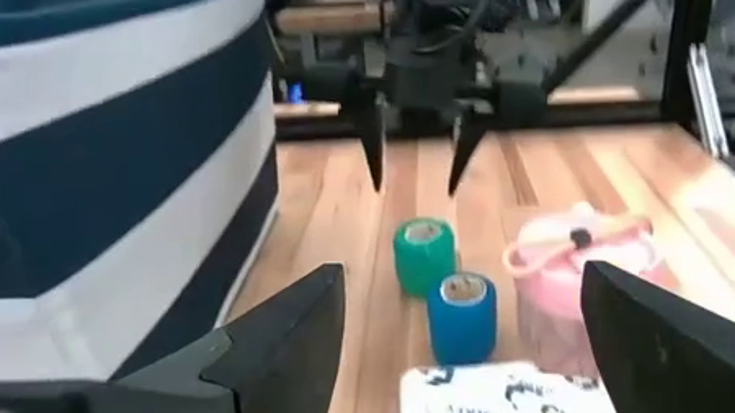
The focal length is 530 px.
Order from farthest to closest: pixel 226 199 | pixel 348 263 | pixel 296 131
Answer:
pixel 296 131 → pixel 348 263 → pixel 226 199

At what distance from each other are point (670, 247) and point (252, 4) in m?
0.423

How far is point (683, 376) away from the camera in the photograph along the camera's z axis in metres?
0.068

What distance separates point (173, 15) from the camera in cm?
27.8

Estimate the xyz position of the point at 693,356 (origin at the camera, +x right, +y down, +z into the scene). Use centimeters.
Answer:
(4.2, 2.0, 6.5)

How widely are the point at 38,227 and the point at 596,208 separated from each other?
1.646ft

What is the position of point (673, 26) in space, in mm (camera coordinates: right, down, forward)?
(431, -253, 697)

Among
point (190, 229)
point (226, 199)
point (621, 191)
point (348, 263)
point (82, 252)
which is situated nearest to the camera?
point (82, 252)

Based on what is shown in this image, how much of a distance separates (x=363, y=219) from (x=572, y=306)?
30.6cm

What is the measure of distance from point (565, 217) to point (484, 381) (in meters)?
0.154

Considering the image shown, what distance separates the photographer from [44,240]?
220 millimetres

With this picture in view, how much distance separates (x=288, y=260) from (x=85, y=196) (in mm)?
290

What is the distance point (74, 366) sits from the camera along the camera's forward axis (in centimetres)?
25.0

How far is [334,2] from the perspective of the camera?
8.272 feet

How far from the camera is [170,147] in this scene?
30.3 cm

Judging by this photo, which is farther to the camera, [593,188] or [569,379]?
[593,188]

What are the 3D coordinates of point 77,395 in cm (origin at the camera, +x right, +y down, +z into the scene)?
(-2.1, 1.4, 4.0)

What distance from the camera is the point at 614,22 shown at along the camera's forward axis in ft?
2.254

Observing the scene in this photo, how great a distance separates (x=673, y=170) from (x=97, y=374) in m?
0.628

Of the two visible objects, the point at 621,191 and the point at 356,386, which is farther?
the point at 621,191

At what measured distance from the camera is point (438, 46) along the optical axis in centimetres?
34.4

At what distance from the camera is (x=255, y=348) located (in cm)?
7.2

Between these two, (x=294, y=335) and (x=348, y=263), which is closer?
(x=294, y=335)
